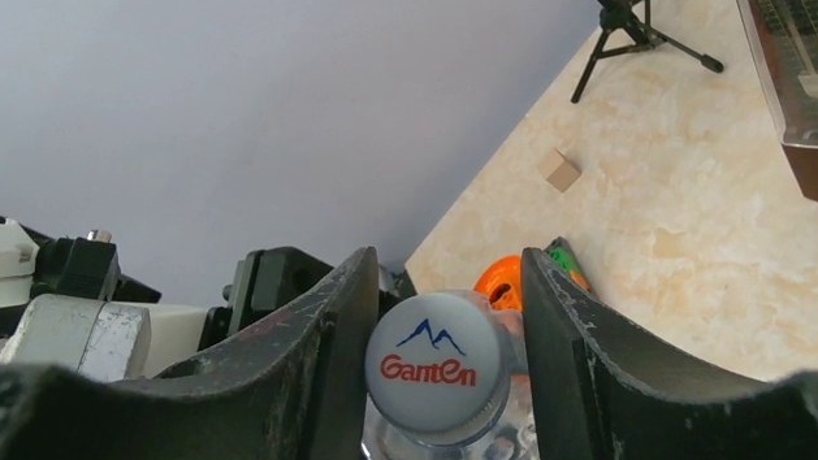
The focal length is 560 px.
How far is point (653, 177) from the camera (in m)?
0.536
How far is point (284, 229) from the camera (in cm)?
76.6
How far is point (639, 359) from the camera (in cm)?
7.7
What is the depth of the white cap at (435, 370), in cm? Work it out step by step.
Physical size ≈ 2.9 cm
Edges: (422, 294), (448, 443)
Size in pixels = sqrt((448 - 422)^2 + (443 - 294)^2) = 151 px
Distance = focal length * physical size / size in pixels = 560 * 2.9 / 151 = 10.8 cm
